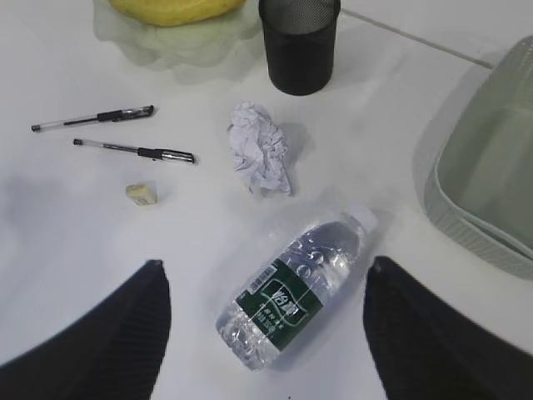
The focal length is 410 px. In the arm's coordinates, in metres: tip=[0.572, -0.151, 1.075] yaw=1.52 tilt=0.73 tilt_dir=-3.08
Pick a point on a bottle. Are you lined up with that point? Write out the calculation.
Bottle: at (291, 295)
Where the gripper would land, going straight down: (287, 295)
Gap right in the image ≈ 0.004 m
Gap up in the image ≈ 0.000 m
Image right, in the arm's axes = (cos(yaw), sin(yaw)) = (cos(1.52), sin(1.52)) = (0.051, 0.999)
Image up, in the arm's axes = (-sin(yaw), cos(yaw)) = (-0.999, 0.051)
Move = gap right × image right + gap up × image up = 0.004 × (0.051, 0.999) + 0.000 × (-0.999, 0.051) = (0.000, 0.004) m
Target = tip + move = (0.572, -0.151) + (0.000, 0.004) = (0.572, -0.147) m
Distance to move = √(0.000² + 0.004²) = 0.004 m
Lined up (within 0.02 m)? 0.004 < 0.02, so yes
